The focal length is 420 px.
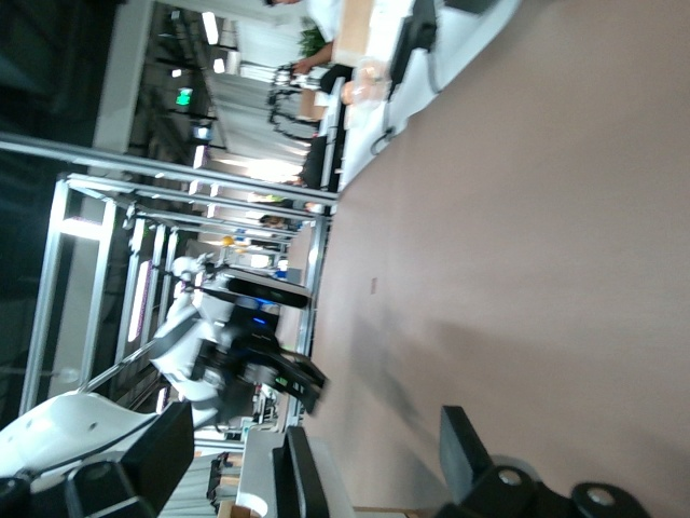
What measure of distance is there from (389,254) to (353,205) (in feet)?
1.267

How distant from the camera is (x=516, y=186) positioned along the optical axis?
1.132 feet

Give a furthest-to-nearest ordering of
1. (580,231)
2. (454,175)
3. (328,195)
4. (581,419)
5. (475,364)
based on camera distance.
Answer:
1. (328,195)
2. (454,175)
3. (475,364)
4. (580,231)
5. (581,419)

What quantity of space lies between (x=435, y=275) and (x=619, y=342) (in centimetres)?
26.9

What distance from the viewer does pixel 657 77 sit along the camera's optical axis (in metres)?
0.225

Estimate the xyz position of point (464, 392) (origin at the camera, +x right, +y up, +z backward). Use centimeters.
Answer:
(10.7, -12.1, -38.2)

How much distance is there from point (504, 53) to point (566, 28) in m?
0.094

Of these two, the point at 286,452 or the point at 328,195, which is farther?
the point at 328,195

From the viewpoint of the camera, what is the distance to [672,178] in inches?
8.17

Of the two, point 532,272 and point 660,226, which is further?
point 532,272

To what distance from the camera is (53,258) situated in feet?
6.236

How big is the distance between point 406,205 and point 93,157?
105.8 centimetres

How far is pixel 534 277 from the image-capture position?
306 mm

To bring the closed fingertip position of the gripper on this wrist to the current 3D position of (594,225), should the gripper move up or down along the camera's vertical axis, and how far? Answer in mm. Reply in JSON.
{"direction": "up", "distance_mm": 82}

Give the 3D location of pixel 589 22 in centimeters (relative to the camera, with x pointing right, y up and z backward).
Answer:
(16.7, 16.5, -28.5)

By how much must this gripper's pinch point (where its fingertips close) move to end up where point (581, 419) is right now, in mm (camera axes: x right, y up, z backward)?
(148, -33, -79)

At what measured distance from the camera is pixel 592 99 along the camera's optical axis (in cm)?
27.1

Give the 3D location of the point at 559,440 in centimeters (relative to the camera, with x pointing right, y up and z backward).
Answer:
(13.1, -11.2, -25.7)

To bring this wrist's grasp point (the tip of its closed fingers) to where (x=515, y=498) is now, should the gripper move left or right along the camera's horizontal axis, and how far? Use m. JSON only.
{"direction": "right", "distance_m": 0.050}

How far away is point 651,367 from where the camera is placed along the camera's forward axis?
204mm

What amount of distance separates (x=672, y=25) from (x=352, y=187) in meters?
0.888

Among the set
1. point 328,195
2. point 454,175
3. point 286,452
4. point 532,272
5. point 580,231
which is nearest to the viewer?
point 286,452

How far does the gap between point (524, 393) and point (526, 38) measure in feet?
0.975

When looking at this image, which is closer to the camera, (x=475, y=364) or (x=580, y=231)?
(x=580, y=231)

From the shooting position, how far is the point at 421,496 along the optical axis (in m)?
0.441

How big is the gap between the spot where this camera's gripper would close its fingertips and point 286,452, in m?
0.060

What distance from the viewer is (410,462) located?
1.573ft
